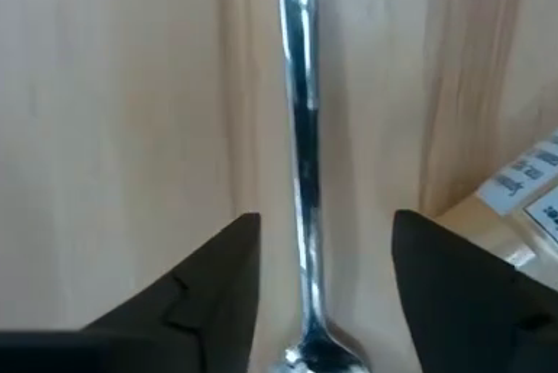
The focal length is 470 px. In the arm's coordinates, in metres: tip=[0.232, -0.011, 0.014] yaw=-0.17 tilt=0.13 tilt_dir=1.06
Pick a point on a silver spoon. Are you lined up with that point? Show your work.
Silver spoon: at (302, 173)
Going straight down, the gripper lands at: (317, 192)
Error right in the picture ≈ -0.005 m
Error up in the picture ≈ 0.005 m
Picture right, in the arm's axes = (cos(yaw), sin(yaw)) = (cos(-0.17), sin(-0.17)) = (0.986, -0.169)
Picture up, in the arm's axes = (-sin(yaw), cos(yaw)) = (0.169, 0.986)
Move = error right · picture right + error up · picture up = -0.005 · (0.986, -0.169) + 0.005 · (0.169, 0.986) = (-0.004, 0.006) m
Goal = tip + move = (0.232, -0.011) + (-0.004, 0.006) = (0.228, -0.005) m
Length of the move = √((-0.004)² + 0.006²) = 0.007 m
Lined up (within 0.02 m)? 0.007 < 0.02, so yes
